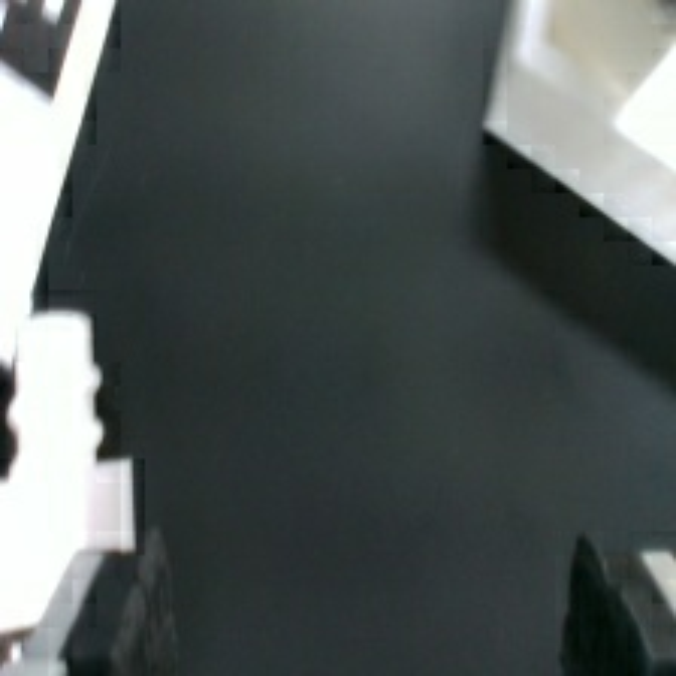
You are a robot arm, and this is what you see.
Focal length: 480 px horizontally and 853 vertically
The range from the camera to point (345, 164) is 164 millimeters.
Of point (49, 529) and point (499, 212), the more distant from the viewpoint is point (499, 212).
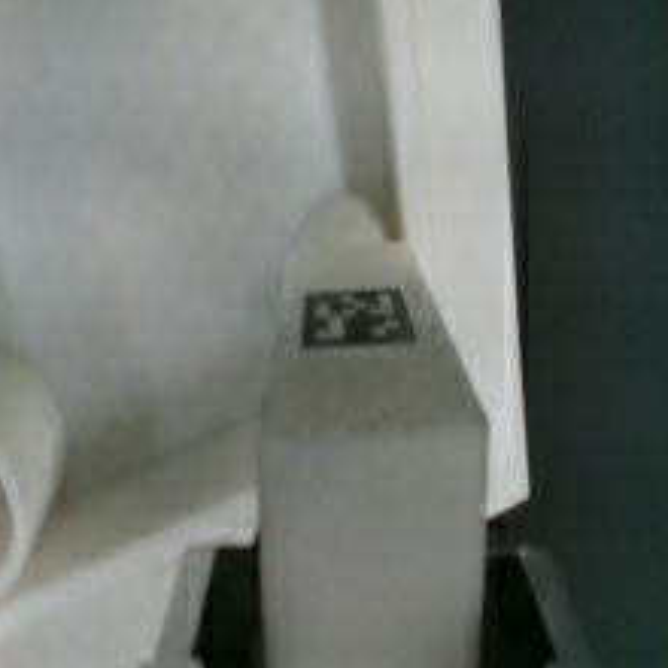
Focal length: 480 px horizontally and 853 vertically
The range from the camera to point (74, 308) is 157 millimeters.
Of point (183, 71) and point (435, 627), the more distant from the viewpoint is point (183, 71).
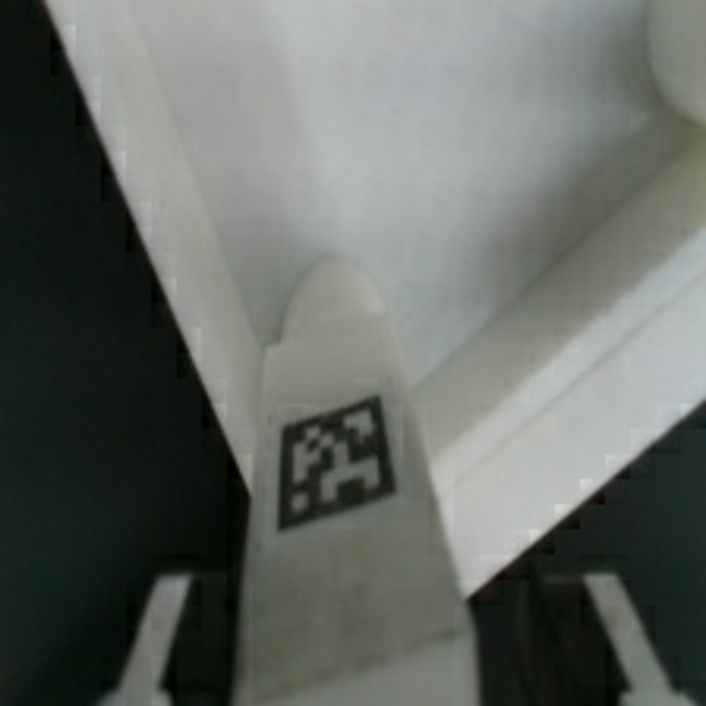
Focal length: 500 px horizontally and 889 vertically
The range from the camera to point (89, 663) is 172 millimeters.
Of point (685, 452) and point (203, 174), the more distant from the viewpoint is point (685, 452).
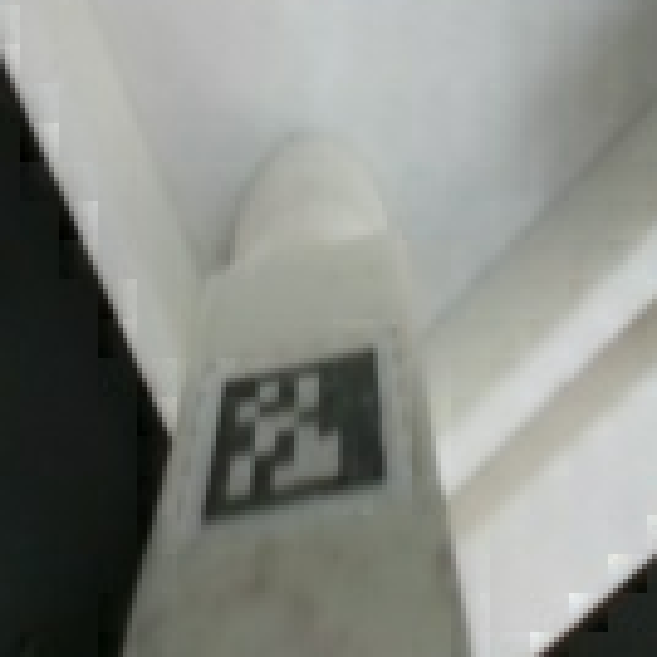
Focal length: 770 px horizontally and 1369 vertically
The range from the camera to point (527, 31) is 153 millimeters.
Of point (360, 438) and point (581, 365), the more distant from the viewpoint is point (581, 365).
